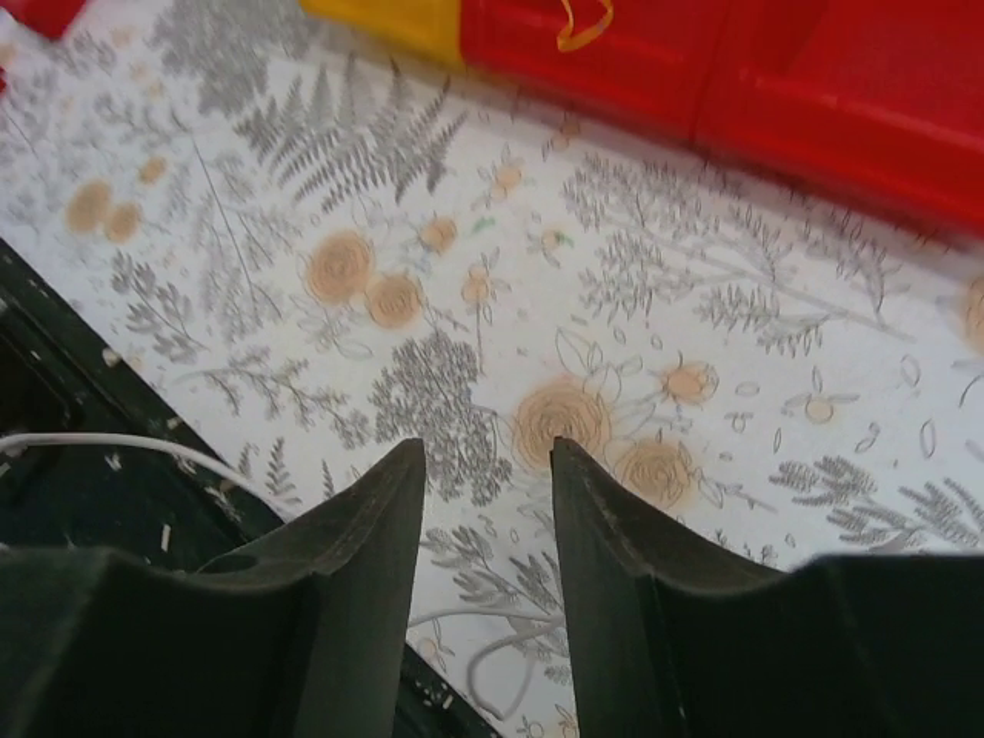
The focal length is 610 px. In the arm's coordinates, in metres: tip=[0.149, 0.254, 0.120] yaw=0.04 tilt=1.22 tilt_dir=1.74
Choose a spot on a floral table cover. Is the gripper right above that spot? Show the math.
Floral table cover: at (349, 249)
Going straight down, the gripper lands at: (577, 501)
Gap right in the picture ≈ -0.114 m
Gap up in the picture ≈ 0.132 m
Picture right, in the arm's axes = (cos(yaw), sin(yaw)) = (cos(0.04), sin(0.04)) = (0.999, 0.040)
Picture up, in the arm's axes = (-sin(yaw), cos(yaw)) = (-0.040, 0.999)
Move = gap right · picture right + gap up · picture up = -0.114 · (0.999, 0.040) + 0.132 · (-0.040, 0.999) = (-0.119, 0.127) m
Target = tip + move = (0.149, 0.254) + (-0.119, 0.127) = (0.030, 0.381) m
Length of the move = √((-0.119)² + 0.127²) = 0.174 m
Lined up (within 0.02 m)? 0.174 ≥ 0.02, so no
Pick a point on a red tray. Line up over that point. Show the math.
Red tray: at (832, 108)
Going straight down, the gripper lands at: (577, 501)
Gap right in the picture ≈ 0.103 m
Gap up in the picture ≈ 0.122 m
Picture right, in the arm's axes = (cos(yaw), sin(yaw)) = (cos(0.04), sin(0.04)) = (0.999, 0.040)
Picture up, in the arm's axes = (-sin(yaw), cos(yaw)) = (-0.040, 0.999)
Move = gap right · picture right + gap up · picture up = 0.103 · (0.999, 0.040) + 0.122 · (-0.040, 0.999) = (0.098, 0.126) m
Target = tip + move = (0.149, 0.254) + (0.098, 0.126) = (0.247, 0.380) m
Length of the move = √(0.098² + 0.126²) = 0.160 m
Lined up before moving (within 0.02 m)? 0.160 ≥ 0.02, so no
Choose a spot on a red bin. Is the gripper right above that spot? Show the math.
Red bin: at (640, 73)
Going straight down, the gripper lands at: (577, 501)
Gap right in the picture ≈ 0.041 m
Gap up in the picture ≈ 0.159 m
Picture right, in the arm's axes = (cos(yaw), sin(yaw)) = (cos(0.04), sin(0.04)) = (0.999, 0.040)
Picture up, in the arm's axes = (-sin(yaw), cos(yaw)) = (-0.040, 0.999)
Move = gap right · picture right + gap up · picture up = 0.041 · (0.999, 0.040) + 0.159 · (-0.040, 0.999) = (0.035, 0.160) m
Target = tip + move = (0.149, 0.254) + (0.035, 0.160) = (0.184, 0.414) m
Length of the move = √(0.035² + 0.160²) = 0.164 m
Lined up (within 0.02 m)? 0.164 ≥ 0.02, so no
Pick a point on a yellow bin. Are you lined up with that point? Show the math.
Yellow bin: at (422, 26)
Going straight down, the gripper lands at: (577, 501)
Gap right in the picture ≈ -0.058 m
Gap up in the picture ≈ 0.224 m
Picture right, in the arm's axes = (cos(yaw), sin(yaw)) = (cos(0.04), sin(0.04)) = (0.999, 0.040)
Picture up, in the arm's axes = (-sin(yaw), cos(yaw)) = (-0.040, 0.999)
Move = gap right · picture right + gap up · picture up = -0.058 · (0.999, 0.040) + 0.224 · (-0.040, 0.999) = (-0.067, 0.221) m
Target = tip + move = (0.149, 0.254) + (-0.067, 0.221) = (0.082, 0.475) m
Length of the move = √((-0.067)² + 0.221²) = 0.231 m
Lined up (within 0.02 m)? 0.231 ≥ 0.02, so no
